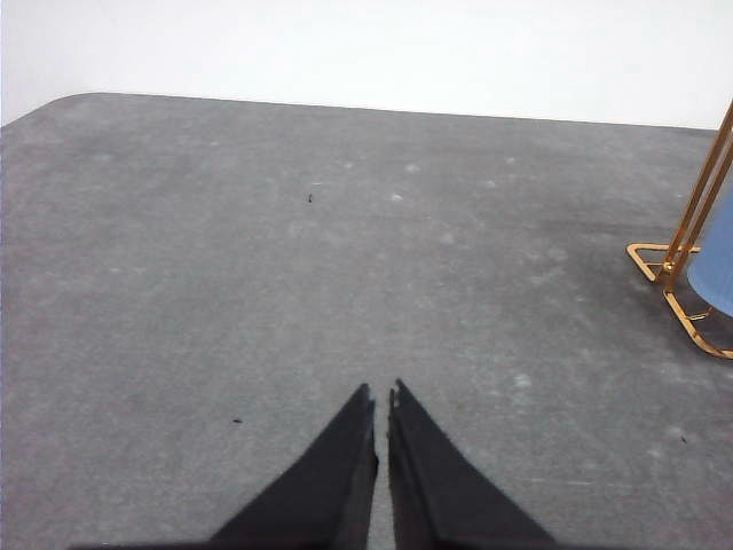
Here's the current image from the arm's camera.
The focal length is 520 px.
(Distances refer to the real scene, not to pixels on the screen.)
How far apart, point to point, are the spot at (568, 385) and the spot at (260, 144)? 0.416 meters
How far away does the spot at (260, 144) sit from the point where this was shot? 0.566 meters
Determine whether the spot at (252, 88) is positioned at a distance of less than 1 meter from the camera. (yes/no) yes
The spot at (704, 401) — depth? 0.283 meters
What's nearer the camera in this picture, the spot at (651, 468) or the spot at (568, 385)? the spot at (651, 468)
What's the camera depth reading for the spot at (457, 244)? 0.409 meters
How far is the spot at (129, 508) from where the picture was taken? 0.213 meters
